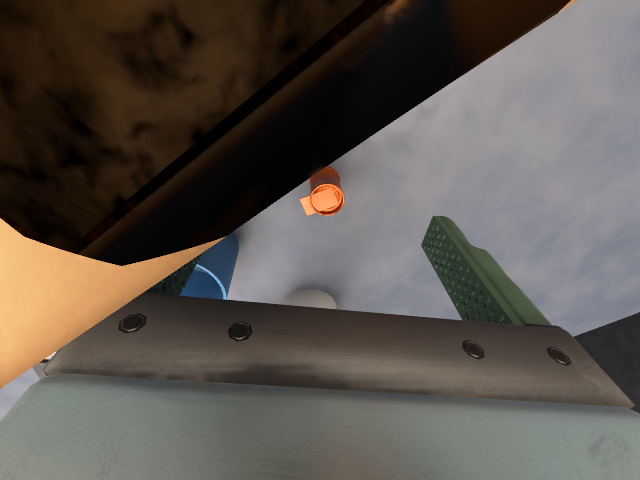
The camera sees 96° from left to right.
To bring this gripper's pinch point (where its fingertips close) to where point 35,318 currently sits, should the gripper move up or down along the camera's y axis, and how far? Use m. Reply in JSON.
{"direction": "down", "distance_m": 0.016}

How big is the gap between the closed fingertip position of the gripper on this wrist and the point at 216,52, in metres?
0.126

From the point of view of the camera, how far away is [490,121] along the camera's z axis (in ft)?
0.669

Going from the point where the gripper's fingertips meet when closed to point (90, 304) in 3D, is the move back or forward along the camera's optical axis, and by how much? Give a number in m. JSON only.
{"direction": "back", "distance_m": 0.133}

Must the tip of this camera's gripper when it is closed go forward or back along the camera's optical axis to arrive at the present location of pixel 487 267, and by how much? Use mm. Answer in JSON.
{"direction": "back", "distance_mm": 37}

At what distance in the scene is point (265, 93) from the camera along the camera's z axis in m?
0.188

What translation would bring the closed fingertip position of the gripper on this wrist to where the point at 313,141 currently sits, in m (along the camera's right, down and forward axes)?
(-0.004, 0.001, -0.124)

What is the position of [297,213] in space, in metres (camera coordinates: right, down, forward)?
(-0.019, -0.022, 0.238)

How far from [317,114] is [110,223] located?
26.0cm

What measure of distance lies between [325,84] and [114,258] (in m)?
0.056

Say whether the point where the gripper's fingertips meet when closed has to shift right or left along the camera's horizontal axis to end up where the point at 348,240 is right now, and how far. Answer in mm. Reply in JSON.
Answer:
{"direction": "right", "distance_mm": 22}

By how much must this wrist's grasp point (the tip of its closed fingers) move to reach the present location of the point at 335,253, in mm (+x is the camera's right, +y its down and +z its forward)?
(11, 24, 110)

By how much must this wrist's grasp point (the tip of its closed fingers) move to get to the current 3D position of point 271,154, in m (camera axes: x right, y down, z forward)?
(-0.010, 0.000, -0.115)

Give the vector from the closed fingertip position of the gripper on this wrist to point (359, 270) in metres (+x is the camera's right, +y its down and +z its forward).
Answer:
(0.034, 0.040, 0.122)

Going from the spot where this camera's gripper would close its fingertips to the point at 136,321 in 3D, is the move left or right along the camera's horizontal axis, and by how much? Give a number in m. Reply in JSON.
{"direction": "left", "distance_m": 0.039}

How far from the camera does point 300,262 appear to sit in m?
0.266

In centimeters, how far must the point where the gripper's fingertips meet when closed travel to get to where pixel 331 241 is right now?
10.3

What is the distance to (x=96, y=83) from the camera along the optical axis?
0.599ft

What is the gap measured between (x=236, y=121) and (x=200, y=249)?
0.200 metres

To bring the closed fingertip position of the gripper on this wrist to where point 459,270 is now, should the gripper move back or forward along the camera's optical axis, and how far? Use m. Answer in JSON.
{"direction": "back", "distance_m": 0.029}
